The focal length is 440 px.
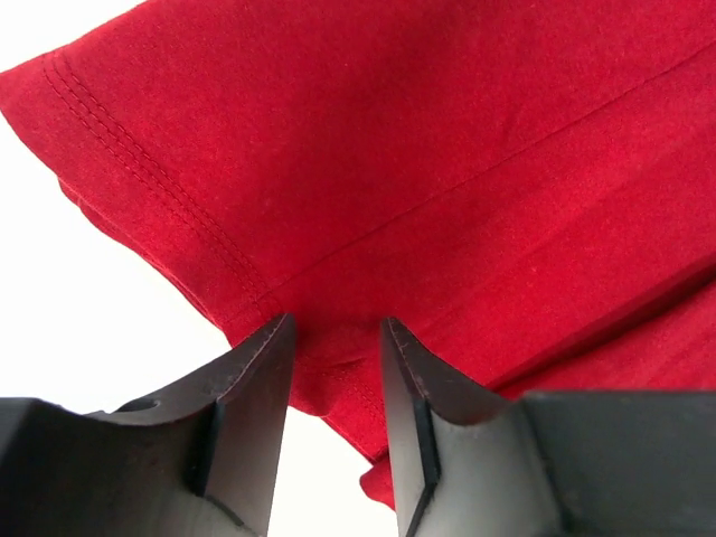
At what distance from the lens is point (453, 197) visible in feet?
0.468

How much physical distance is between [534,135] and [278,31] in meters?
0.083

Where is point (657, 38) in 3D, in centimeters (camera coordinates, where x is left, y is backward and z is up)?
(-8.8, -12.5, 6.8)

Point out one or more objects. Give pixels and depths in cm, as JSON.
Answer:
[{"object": "dark red t-shirt", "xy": [425, 168], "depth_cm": 13.8}, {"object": "white table", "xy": [90, 280], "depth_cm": 16.4}]

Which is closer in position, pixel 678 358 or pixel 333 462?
pixel 678 358

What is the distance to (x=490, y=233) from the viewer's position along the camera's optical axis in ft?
0.488

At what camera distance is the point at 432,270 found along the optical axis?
0.153 metres

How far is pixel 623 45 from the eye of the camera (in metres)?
0.126

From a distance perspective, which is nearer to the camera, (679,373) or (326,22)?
(326,22)

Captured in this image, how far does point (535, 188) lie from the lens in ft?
0.474

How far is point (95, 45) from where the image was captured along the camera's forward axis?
0.378 ft

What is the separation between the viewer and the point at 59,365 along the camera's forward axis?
183 mm

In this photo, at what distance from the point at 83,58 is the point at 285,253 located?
0.255 feet

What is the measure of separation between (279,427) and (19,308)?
12.4cm

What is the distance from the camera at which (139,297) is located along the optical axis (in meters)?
0.167

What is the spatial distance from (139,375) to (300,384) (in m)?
0.072

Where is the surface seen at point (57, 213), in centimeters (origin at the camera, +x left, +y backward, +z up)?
(10.4, -15.2, 2.2)

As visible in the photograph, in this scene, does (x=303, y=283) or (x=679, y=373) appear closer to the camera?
(x=303, y=283)
